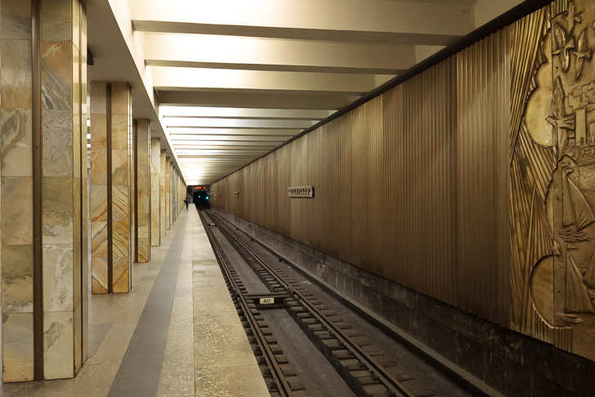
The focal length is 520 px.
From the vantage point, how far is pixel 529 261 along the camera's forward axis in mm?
5189

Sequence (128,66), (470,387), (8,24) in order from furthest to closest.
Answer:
(128,66) > (470,387) > (8,24)

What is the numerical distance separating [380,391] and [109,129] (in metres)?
5.69

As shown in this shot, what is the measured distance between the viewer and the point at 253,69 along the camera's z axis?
8545mm

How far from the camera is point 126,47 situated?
6.39 meters

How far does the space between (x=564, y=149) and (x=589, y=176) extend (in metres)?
0.40

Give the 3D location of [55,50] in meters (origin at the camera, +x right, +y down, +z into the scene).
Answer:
(-2.00, -1.25, 4.56)

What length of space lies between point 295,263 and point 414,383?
1099cm

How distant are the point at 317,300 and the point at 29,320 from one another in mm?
7755

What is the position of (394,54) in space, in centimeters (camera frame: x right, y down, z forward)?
(158, -232, 821)

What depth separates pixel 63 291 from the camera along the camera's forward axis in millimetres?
4600

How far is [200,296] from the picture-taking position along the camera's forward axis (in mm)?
8354

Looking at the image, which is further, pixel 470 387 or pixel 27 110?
pixel 470 387

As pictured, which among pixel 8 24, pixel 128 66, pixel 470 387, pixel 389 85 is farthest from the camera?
pixel 389 85

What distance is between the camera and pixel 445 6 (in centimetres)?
642

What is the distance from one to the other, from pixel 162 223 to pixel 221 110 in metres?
9.70

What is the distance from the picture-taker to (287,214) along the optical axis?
18807 millimetres

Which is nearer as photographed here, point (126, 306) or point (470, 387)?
point (470, 387)

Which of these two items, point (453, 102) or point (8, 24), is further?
point (453, 102)

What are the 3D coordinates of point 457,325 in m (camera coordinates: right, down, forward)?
(2.14, 1.68, 6.85)

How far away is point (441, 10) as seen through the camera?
641 centimetres

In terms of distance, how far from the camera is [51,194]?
15.0 ft

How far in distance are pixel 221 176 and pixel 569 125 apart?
44405 mm
